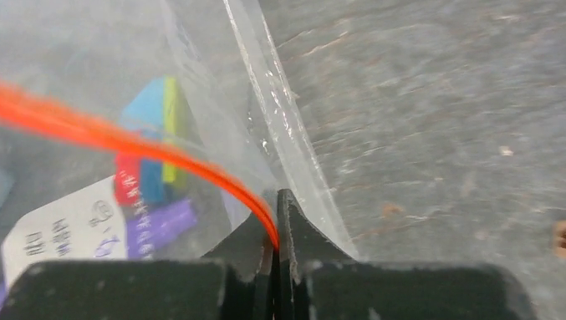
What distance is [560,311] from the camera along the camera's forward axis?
296 millimetres

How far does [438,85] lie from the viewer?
0.352 meters

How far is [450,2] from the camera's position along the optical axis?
1.244ft

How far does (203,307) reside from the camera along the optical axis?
0.105ft

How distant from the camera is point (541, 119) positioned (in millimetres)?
342

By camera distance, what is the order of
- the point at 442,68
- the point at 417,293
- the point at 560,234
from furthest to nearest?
the point at 442,68
the point at 560,234
the point at 417,293

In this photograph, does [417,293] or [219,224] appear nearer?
[417,293]

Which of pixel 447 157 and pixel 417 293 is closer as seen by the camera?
pixel 417 293

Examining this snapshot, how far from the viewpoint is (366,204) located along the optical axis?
0.320m

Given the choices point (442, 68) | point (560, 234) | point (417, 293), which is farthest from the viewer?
point (442, 68)

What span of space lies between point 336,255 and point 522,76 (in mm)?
369

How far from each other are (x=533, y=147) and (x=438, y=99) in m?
0.097

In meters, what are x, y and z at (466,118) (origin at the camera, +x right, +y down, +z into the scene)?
(0.175, -0.040, 0.343)

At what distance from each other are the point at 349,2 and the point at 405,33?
68 mm

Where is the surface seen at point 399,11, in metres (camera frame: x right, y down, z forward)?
(0.122, -0.156, 0.376)

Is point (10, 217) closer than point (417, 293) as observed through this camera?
No

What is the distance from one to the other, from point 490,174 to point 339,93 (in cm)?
15.6

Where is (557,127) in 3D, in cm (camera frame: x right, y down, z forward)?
(26.0, -3.1, 34.0)

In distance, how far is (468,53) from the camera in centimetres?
36.2

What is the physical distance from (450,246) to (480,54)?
196 millimetres

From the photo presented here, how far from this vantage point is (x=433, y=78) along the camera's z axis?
35.4 centimetres

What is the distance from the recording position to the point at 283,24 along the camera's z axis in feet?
1.221

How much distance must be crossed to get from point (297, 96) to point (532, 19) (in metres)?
0.262
